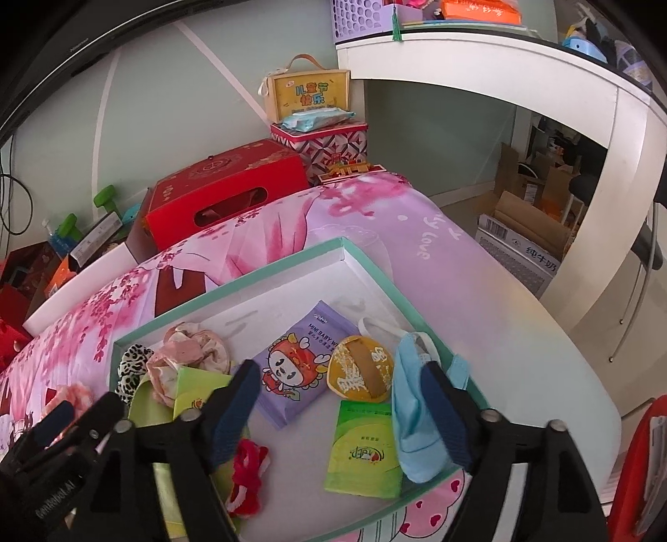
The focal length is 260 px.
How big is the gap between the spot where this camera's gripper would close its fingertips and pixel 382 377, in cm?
5.6

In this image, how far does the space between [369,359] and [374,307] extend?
6.7 centimetres

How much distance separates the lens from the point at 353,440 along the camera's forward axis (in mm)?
140

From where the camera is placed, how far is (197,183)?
0.421 metres

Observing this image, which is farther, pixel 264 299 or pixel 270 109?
pixel 270 109

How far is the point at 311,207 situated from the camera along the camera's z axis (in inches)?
14.22

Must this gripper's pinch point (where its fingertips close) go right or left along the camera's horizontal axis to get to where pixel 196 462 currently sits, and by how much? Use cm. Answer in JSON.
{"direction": "left", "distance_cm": 3.8}

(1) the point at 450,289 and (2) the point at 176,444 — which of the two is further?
(1) the point at 450,289

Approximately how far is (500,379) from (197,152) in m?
0.770

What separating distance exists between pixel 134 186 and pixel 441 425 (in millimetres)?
792

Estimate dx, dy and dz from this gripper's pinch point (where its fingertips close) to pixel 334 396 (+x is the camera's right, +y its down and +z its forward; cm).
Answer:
(-0.4, 4.1, 5.5)

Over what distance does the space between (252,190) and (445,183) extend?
0.971 meters

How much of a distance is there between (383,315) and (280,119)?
0.551 metres

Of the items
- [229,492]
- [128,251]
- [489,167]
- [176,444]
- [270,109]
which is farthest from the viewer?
[489,167]

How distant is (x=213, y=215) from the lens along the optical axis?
429 mm

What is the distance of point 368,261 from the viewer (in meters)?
0.240

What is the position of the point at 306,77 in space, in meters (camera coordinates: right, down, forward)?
(-0.074, -0.516, 0.444)

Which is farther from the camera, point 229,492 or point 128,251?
point 128,251

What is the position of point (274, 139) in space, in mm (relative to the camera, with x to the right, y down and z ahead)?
(-166, -405, 569)

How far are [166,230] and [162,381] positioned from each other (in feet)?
1.169

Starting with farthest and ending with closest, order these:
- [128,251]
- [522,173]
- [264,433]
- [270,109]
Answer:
[522,173] → [270,109] → [128,251] → [264,433]

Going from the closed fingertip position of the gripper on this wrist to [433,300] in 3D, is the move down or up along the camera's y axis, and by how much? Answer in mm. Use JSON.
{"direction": "up", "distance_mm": 30}

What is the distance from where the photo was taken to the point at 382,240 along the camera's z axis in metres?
0.299

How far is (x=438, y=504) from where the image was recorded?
0.400ft

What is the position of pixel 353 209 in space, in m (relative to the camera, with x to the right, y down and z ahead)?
(0.022, -0.121, 0.349)

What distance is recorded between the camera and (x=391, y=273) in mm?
263

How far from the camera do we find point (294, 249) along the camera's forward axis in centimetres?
30.5
